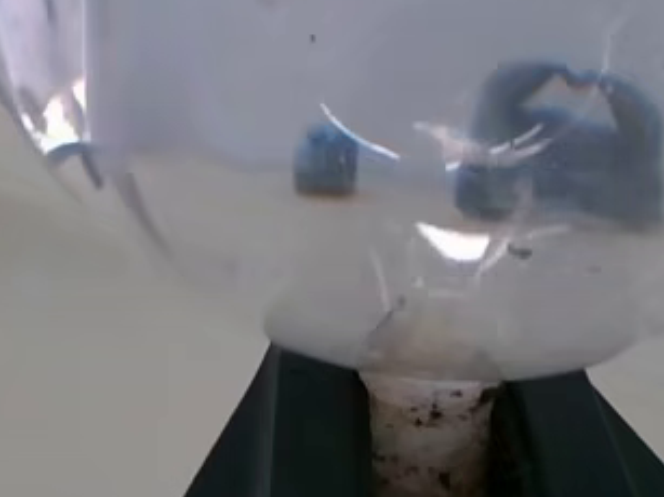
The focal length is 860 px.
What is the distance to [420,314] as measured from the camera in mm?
67

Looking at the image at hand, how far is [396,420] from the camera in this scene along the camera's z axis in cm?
7.1

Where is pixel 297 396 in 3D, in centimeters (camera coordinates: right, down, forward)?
(-0.3, 1.2, 6.8)

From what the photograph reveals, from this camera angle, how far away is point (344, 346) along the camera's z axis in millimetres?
70

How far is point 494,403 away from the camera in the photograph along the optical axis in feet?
0.230

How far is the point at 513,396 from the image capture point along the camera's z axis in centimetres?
7.0

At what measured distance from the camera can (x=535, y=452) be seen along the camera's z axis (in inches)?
2.62

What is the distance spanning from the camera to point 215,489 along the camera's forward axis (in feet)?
0.209

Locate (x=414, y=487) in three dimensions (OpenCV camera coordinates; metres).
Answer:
(0.007, 0.020, 0.071)

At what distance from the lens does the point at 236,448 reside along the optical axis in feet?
0.218

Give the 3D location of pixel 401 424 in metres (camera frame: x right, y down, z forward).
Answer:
(0.006, 0.014, 0.071)

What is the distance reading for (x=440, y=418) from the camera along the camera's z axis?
0.071 meters
